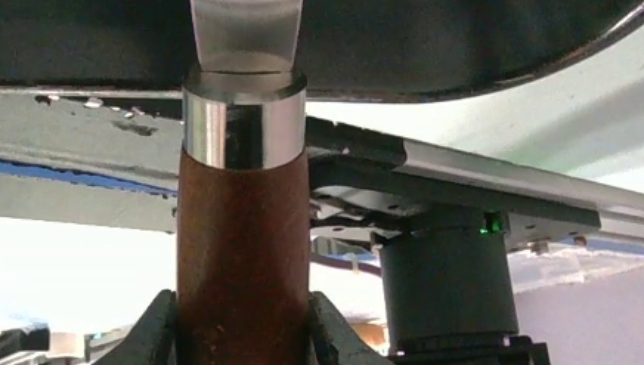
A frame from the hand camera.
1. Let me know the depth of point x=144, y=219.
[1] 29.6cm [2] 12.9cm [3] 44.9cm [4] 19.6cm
1
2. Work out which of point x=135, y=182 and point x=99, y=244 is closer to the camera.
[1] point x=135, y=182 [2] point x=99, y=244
1
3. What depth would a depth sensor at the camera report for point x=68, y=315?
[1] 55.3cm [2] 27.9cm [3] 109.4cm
1
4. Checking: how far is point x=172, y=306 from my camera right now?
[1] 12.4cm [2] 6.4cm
1
